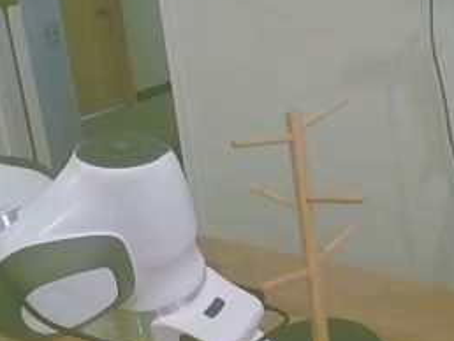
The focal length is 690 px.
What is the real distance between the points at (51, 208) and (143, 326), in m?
0.13
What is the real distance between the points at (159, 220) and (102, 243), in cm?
4.6
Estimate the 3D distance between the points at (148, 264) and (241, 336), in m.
0.10
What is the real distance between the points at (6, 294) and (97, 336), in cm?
19.3
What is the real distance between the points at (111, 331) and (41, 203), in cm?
18.9
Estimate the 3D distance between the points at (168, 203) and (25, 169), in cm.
14.8
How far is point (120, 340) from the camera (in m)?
0.64
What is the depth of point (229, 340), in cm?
53.9
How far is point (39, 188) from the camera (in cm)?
55.9
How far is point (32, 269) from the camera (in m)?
0.48
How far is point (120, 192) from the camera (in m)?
0.50
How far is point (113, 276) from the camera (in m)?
0.50
